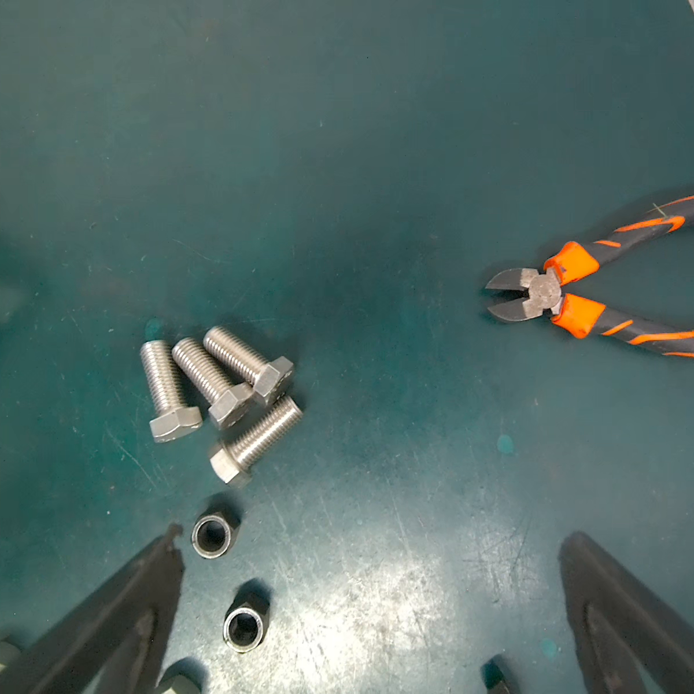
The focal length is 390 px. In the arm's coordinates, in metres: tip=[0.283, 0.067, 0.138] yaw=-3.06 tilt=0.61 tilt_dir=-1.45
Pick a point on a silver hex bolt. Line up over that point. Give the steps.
Silver hex bolt: pixel (266, 374)
Spot straight below the gripper: (372, 463)
Offset right in the image ≈ -0.055 m
Offset up in the image ≈ 0.047 m
Image right, in the arm's axes = (cos(yaw), sin(yaw)) = (cos(-3.06), sin(-3.06)) = (-0.997, -0.082)
Image up, in the arm's axes = (-sin(yaw), cos(yaw)) = (0.082, -0.997)
Move = offset right * image right + offset up * image up = -0.055 * (-0.997, -0.082) + 0.047 * (0.082, -0.997) = (0.059, -0.042) m
Target = tip + move = (0.283, 0.067) + (0.059, -0.042) = (0.342, 0.025) m
Distance to move = sqrt(0.059^2 + (-0.042)^2) = 0.072 m
Lined up to begin with (within 0.02 m)? 0.072 >= 0.02, so no
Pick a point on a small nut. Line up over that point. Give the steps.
Small nut: pixel (216, 528)
Spot straight below the gripper: (372, 463)
Offset right in the image ≈ -0.088 m
Offset up in the image ≈ -0.033 m
Image right, in the arm's axes = (cos(yaw), sin(yaw)) = (cos(-3.06), sin(-3.06)) = (-0.997, -0.082)
Image up, in the arm's axes = (-sin(yaw), cos(yaw)) = (0.082, -0.997)
Move = offset right * image right + offset up * image up = -0.088 * (-0.997, -0.082) + (-0.033) * (0.082, -0.997) = (0.085, 0.040) m
Target = tip + move = (0.283, 0.067) + (0.085, 0.040) = (0.368, 0.107) m
Distance to move = sqrt(0.085^2 + 0.040^2) = 0.094 m
Lined up to begin with (within 0.02 m)? 0.094 >= 0.02, so no
